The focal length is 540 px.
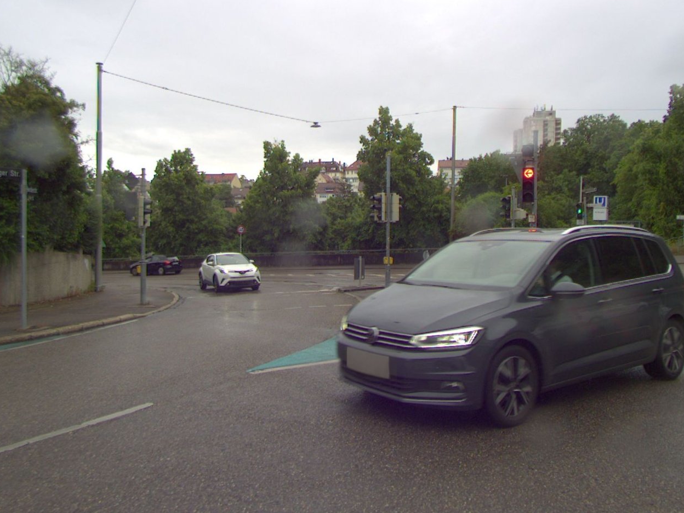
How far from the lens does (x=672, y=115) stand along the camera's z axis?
3865cm

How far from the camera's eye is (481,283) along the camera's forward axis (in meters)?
5.43

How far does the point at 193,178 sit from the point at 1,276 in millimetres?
31452

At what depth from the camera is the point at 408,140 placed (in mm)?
34960

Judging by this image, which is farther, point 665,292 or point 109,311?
point 109,311

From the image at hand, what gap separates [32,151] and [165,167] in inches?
1281

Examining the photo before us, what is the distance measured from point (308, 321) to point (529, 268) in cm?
510

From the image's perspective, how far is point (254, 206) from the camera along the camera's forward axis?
40.1 metres

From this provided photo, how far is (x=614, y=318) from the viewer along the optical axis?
5.46 m

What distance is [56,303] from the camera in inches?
586

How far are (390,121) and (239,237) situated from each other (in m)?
15.1

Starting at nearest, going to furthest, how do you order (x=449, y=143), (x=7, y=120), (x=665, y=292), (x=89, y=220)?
(x=665, y=292)
(x=7, y=120)
(x=89, y=220)
(x=449, y=143)

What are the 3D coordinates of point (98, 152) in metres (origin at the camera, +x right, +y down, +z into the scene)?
(-9.89, -4.04, 21.20)

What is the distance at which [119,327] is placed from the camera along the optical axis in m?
10.5

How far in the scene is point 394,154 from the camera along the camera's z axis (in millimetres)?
33958

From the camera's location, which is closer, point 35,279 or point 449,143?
point 35,279

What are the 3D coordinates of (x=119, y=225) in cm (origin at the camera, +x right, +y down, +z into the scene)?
(-2027, -272, 4800)

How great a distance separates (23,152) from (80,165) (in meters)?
1.67

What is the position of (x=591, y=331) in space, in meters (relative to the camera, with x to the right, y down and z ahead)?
(2.31, 0.67, 5.20)

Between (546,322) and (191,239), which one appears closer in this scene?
(546,322)

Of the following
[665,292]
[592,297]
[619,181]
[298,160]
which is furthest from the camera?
[619,181]

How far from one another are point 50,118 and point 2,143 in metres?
1.44

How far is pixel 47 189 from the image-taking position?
14.8 metres
